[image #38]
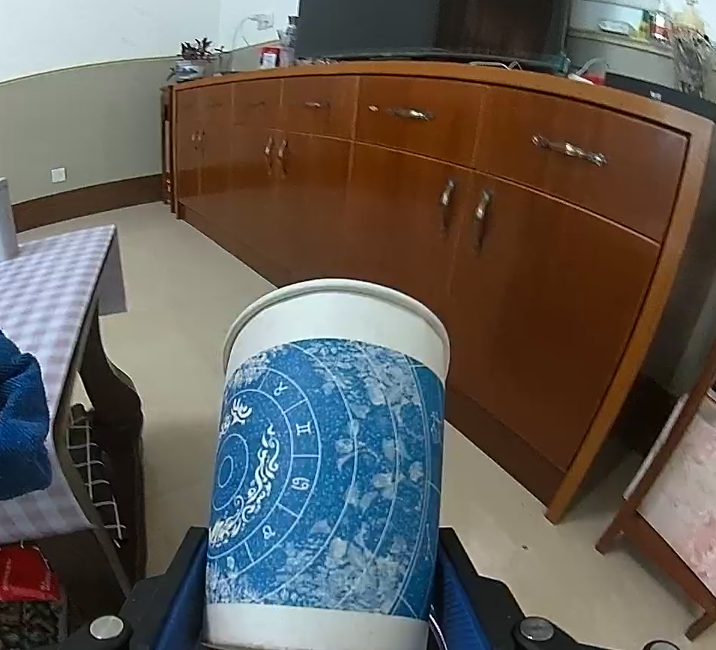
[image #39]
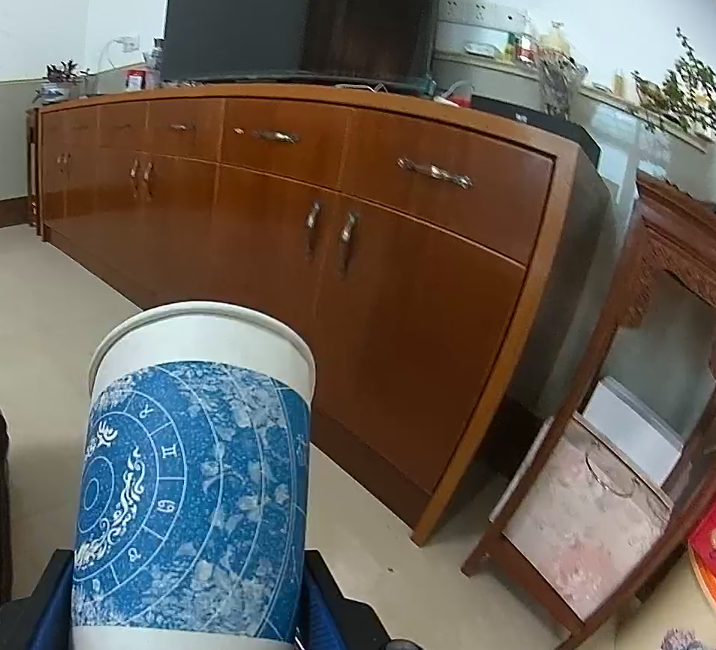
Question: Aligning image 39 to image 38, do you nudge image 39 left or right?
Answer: Right

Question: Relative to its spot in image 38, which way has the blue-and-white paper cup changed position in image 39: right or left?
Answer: Left

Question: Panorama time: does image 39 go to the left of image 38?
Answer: No

